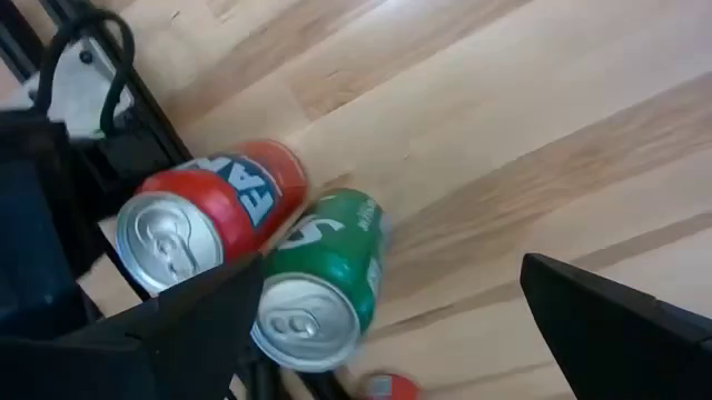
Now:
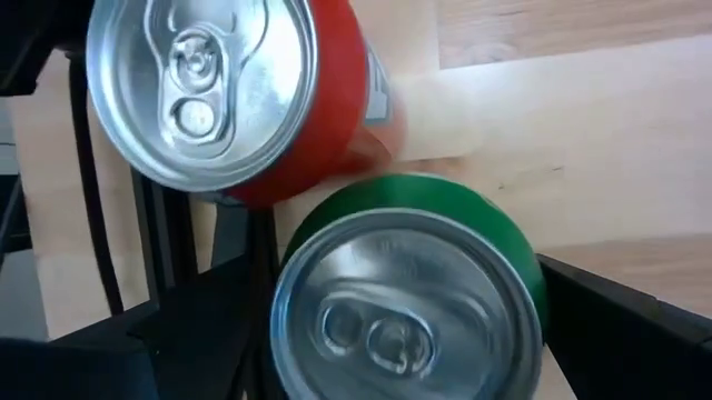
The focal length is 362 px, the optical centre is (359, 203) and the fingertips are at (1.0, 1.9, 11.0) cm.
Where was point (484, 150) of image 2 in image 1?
[360, 164]
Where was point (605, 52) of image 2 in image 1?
[404, 75]
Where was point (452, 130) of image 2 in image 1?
[335, 157]
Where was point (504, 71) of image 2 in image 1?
[349, 110]
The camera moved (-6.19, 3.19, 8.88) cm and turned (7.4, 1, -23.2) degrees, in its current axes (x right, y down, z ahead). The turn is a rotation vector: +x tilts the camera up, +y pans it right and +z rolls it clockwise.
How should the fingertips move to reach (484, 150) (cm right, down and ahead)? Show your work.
Match in image 1: (360, 164)
Lens distortion: small
Corrected for the turn = (360, 164) rotated by (-7.4, -1, 23.2) degrees = (360, 212)
Parallax in x = 360 - 484 = -124 px
Pixels from centre = 360 - 359 = 1 px
Depth = (focal length * move right - pixels from centre * move ahead) / parallax = (362 * (-6.19) - 1 * 8.88) / (-124) = (-2240.78 - 8.88) / (-124) = -2249.66 / (-124) = 18.1 cm
Right of the camera = (x - centre x) * depth / focal length = (484 - 359) * 18.1 / 362 = 6.2 cm
Down from the camera = (y - centre y) * depth / focal length = (150 - 203) * 18.1 / 362 = -2.7 cm
Offset = (right, down, depth) - fingertips = (6.2, -2.7, 18.1) - (1.0, 1.9, 11.0) = (5.2, -4.6, 7.1) cm
If I closed now, would that point be between the fingertips? no
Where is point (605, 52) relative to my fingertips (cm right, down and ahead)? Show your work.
Match in image 1: (404, 75)
Lens distortion: small
Corrected for the turn = (404, 75) rotated by (-7.4, -1, 23.2) degrees = (432, 150)
Parallax in x = 432 - 605 = -173 px
Pixels from centre = 432 - 359 = 73 px
Depth = (focal length * move right - pixels from centre * move ahead) / parallax = (362 * (-6.19) - 73 * 8.88) / (-173) = (-2240.78 - 648.24) / (-173) = -2889.02 / (-173) = 16.7 cm
Right of the camera: about 11.6 cm
Down from the camera: about -7.1 cm
Offset = (right, down, depth) - fingertips = (11.6, -7.1, 16.7) - (1.0, 1.9, 11.0) = (10.6, -9.0, 5.7) cm
If I closed now, would that point be between the fingertips? no
